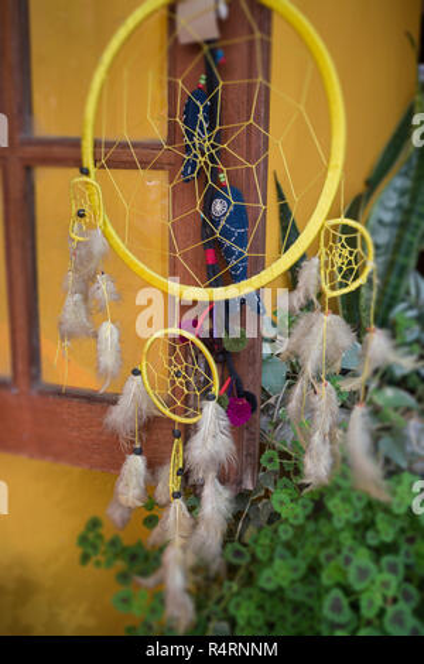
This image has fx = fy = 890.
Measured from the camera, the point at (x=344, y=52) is 78.1 cm away.
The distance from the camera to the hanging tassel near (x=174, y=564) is 68.0 cm.
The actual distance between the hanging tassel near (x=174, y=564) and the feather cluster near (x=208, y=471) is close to 7.6 cm.
